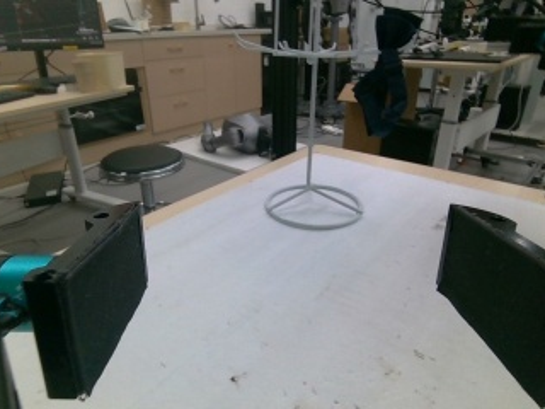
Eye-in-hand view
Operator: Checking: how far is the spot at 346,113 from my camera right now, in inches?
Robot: 92.6 inches or so.
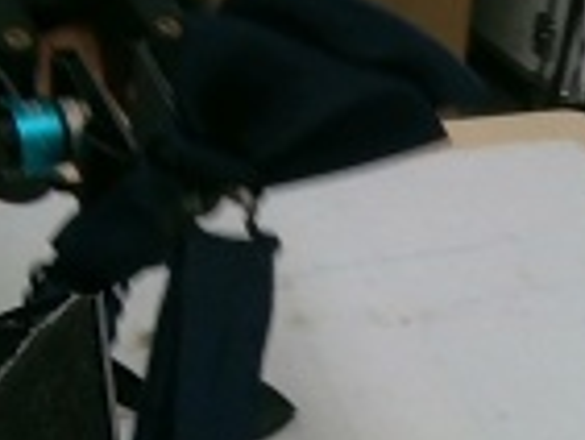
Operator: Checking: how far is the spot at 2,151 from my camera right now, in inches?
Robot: 8.0 inches or so.
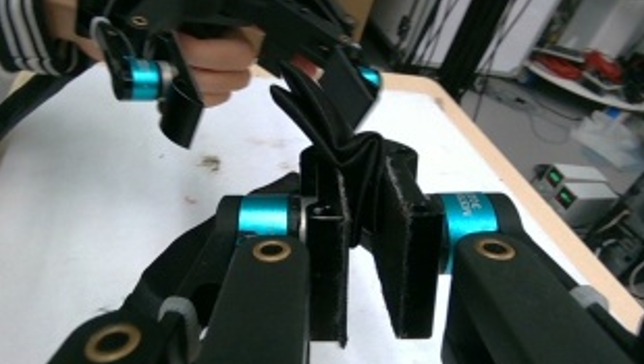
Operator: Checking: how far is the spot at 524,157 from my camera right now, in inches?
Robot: 80.9 inches or so.
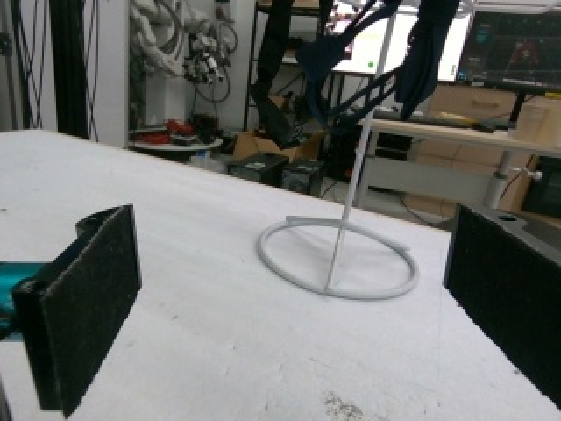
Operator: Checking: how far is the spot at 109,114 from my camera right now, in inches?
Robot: 94.0 inches or so.
